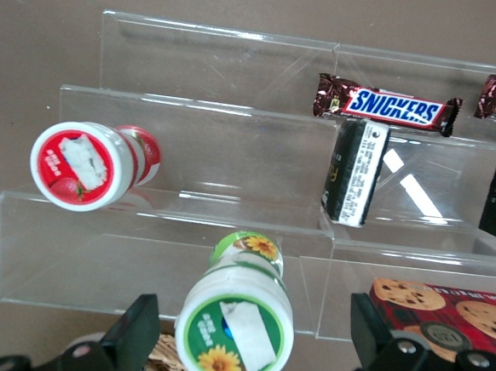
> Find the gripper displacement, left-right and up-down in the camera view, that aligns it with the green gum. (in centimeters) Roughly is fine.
1 centimeter left; 1 centimeter down.
